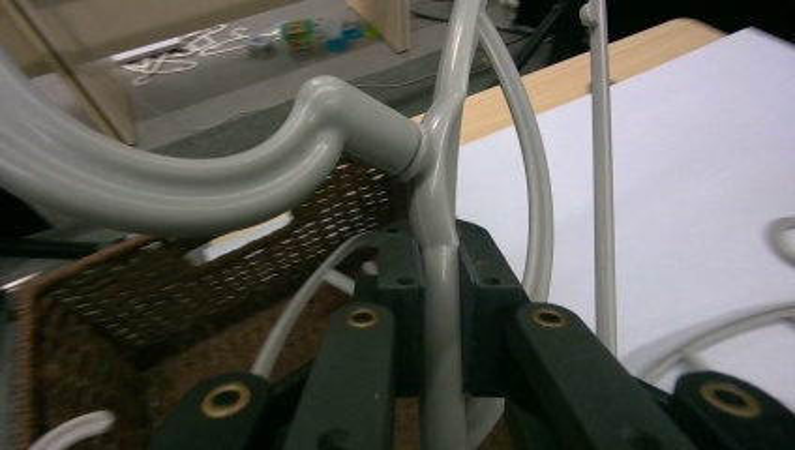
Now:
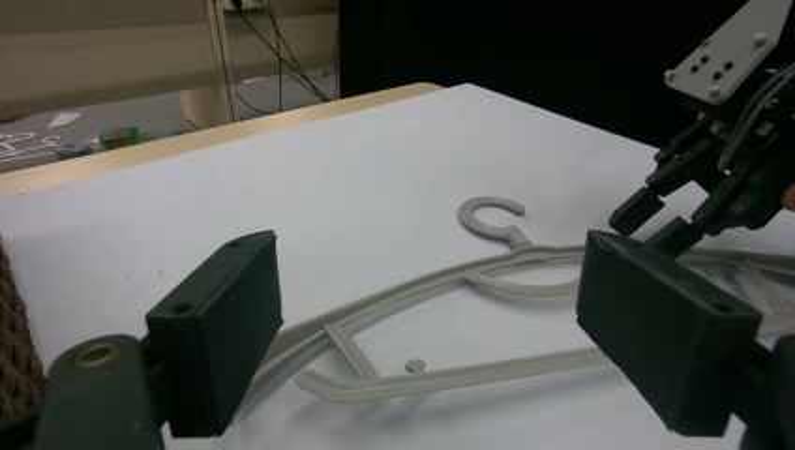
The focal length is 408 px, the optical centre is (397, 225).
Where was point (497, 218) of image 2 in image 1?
out of view
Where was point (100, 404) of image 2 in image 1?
on the gripper
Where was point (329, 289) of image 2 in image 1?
[664, 308]
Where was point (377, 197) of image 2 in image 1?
[678, 206]
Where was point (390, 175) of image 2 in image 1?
[684, 177]
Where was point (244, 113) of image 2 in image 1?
[406, 0]
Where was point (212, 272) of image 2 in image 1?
on the gripper
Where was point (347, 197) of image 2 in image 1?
[650, 204]
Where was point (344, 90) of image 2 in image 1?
out of view
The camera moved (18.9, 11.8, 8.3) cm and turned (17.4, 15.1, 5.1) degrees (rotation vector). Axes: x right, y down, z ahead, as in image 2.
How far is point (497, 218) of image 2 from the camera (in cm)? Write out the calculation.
Match in image 1: out of view, so can't triangulate
Depth ≈ 35.6 cm
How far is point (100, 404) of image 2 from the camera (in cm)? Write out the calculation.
Match in image 1: it moves with the camera, so can't triangulate
Depth ≈ 5.2 cm
